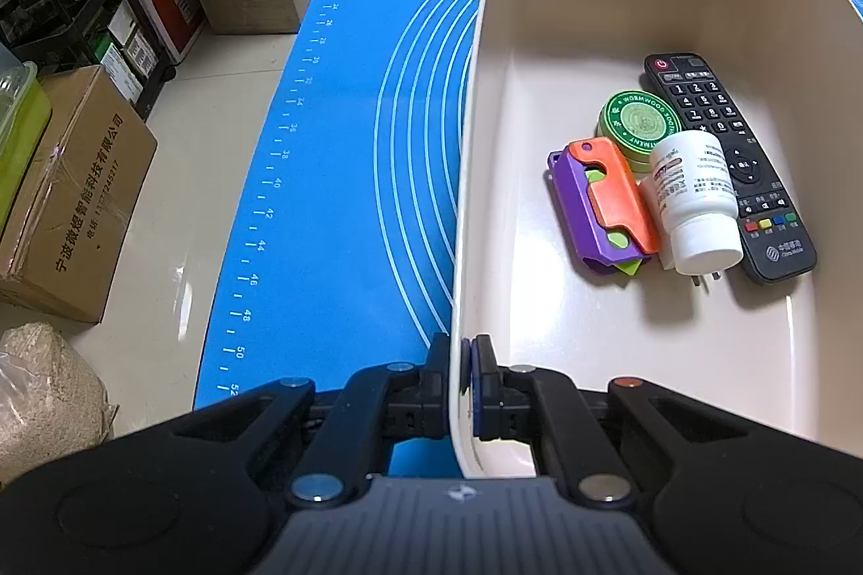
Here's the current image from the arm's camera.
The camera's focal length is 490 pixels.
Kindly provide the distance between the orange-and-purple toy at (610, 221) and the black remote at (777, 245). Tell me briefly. Straight line: 9.6 centimetres.
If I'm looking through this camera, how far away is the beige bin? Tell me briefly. That's 17.5 centimetres.
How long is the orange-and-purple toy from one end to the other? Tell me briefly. I make the orange-and-purple toy about 7.3 centimetres.
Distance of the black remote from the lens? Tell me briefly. Maybe 21.9 centimetres.
